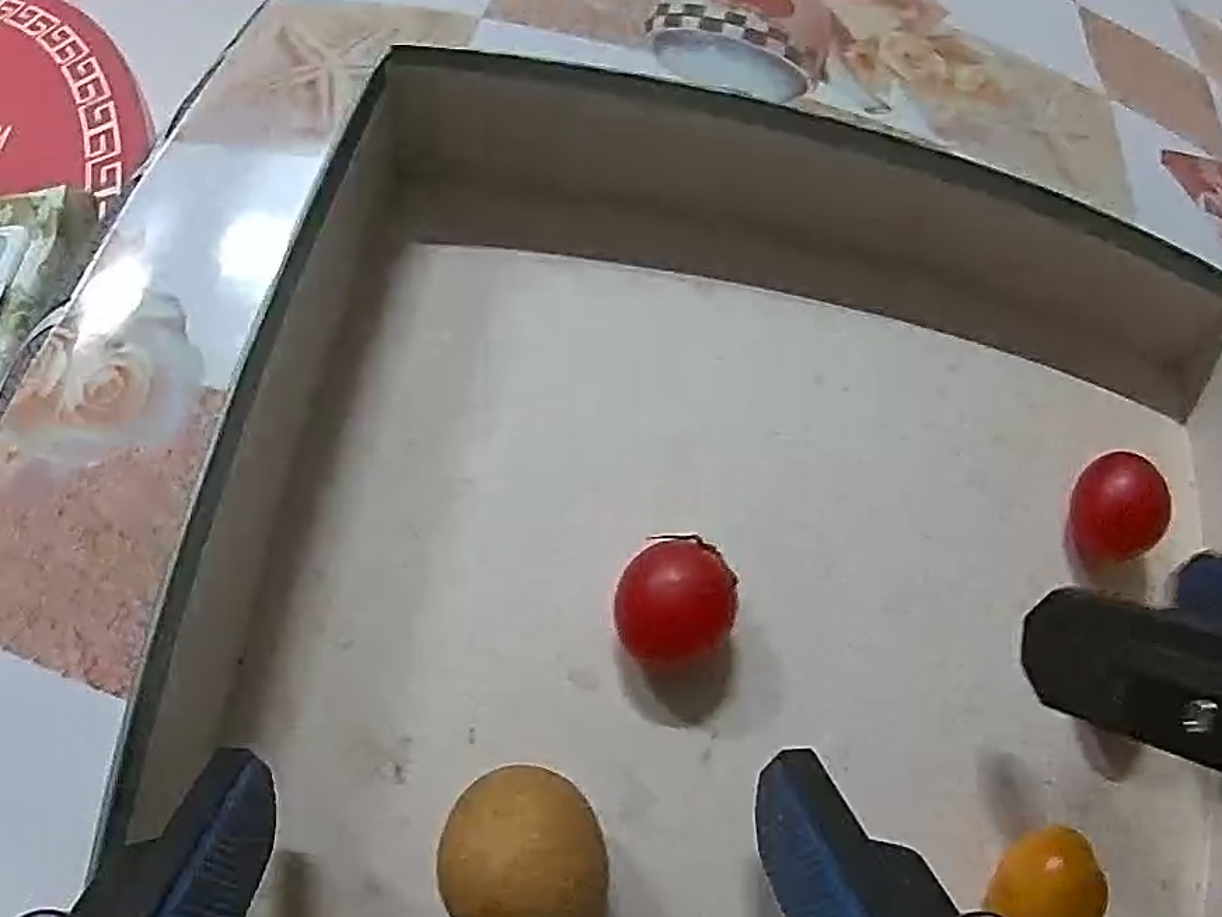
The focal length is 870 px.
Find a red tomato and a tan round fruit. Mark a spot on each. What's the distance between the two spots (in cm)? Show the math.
Red tomato: at (673, 593), depth ≈ 13.1 cm
Tan round fruit: at (517, 853), depth ≈ 11.0 cm
Gap across the image ≈ 4.1 cm
Depth gap = 13.1 − 11.0 = 2.1 cm
Total distance = √(gap across the image² + depth gap²) = √(4.1² + 2.1²) = 4.6 cm
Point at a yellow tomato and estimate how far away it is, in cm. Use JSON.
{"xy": [1047, 885], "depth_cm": 11.4}
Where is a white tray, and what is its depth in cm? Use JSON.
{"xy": [572, 314], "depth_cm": 17.0}
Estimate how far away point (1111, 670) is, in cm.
10.5
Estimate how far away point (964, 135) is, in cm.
20.0
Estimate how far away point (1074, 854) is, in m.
0.115
